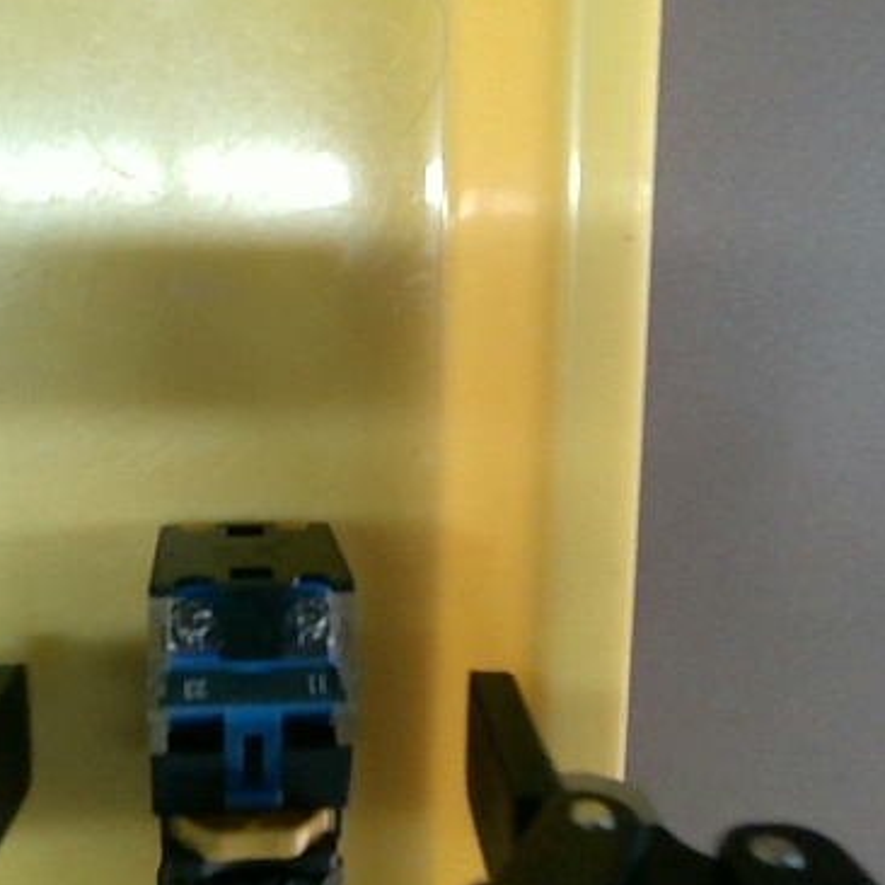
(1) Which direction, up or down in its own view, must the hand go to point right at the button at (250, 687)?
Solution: Up, as the camera sees it.
